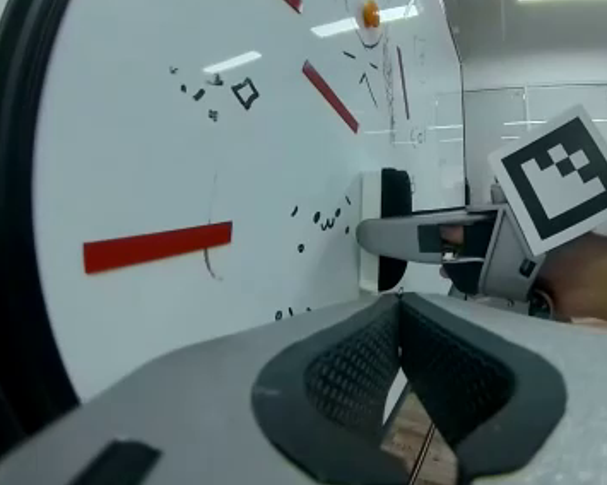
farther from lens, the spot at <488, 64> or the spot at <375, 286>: the spot at <488, 64>
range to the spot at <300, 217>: 17.1cm
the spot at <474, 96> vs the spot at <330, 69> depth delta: 205.1cm
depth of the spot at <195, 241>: 12.0cm
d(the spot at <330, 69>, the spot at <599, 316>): 26.3cm
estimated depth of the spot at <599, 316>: 9.9cm
